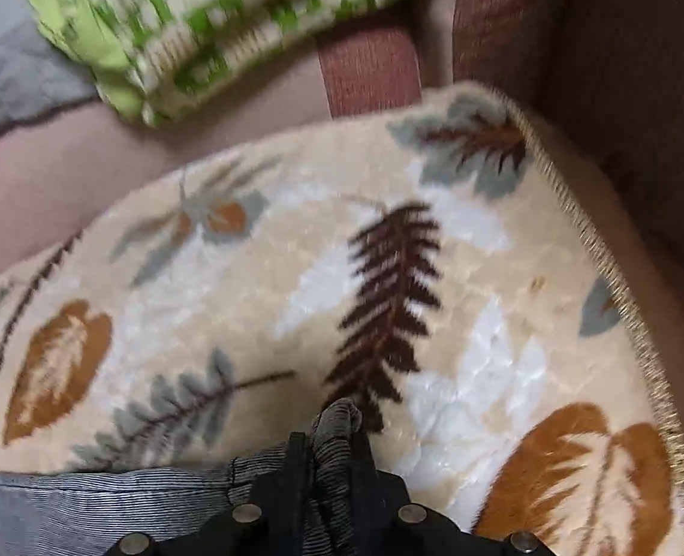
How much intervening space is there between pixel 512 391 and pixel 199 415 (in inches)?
6.67

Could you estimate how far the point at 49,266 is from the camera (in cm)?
32.5

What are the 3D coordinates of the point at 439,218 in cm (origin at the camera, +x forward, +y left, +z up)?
(23.9, -6.5, 4.1)

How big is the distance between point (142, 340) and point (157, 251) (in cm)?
8.8

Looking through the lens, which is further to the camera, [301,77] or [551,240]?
[301,77]

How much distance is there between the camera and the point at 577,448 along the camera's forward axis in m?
0.139

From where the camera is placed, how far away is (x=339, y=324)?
206 millimetres

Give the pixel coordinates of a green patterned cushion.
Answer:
(228, 12)

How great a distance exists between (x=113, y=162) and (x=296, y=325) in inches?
11.84

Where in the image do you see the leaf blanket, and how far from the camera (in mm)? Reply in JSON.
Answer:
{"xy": [256, 312], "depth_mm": 221}

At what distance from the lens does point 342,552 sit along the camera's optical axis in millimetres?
105

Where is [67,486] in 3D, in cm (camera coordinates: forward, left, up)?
(15.0, 16.8, -11.9)

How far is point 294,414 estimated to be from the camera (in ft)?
0.589

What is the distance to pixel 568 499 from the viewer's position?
124 millimetres

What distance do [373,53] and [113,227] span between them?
0.312 m

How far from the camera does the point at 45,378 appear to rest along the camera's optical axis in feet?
0.738

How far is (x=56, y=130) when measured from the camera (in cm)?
29.3

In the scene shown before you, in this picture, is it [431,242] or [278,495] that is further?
[431,242]

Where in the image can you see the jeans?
(17,551)

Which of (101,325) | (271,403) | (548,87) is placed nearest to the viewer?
(271,403)
